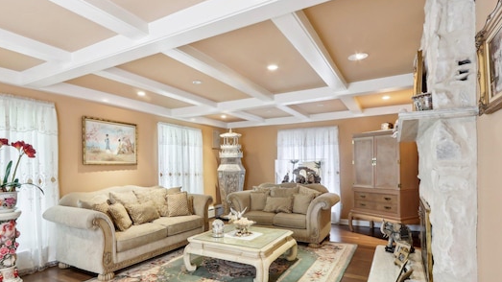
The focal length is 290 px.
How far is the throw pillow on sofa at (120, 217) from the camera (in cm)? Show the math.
Endpoints: (113, 203), (126, 229)
Physical size ≈ 37.2 cm
Size in pixels = √((126 − 113)² + (229 − 203)²) = 29 px
Distance from the camera = focal length × physical size / size in pixels = 290 × 37.2 / 29 = 372.0 cm
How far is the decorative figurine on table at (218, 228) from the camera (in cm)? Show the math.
Endpoints: (217, 218), (217, 237)
Physical size ≈ 23.6 cm
Size in pixels = 237 − 218 = 19 px
Distance from the camera = focal length × physical size / size in pixels = 290 × 23.6 / 19 = 360.2 cm
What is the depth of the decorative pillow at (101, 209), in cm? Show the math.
Endpoints: (91, 205), (110, 212)
Physical size ≈ 24.5 cm
Size in pixels = √((110 − 91)² + (212 − 205)²) = 20 px
Distance from the camera = focal length × physical size / size in pixels = 290 × 24.5 / 20 = 355.2 cm
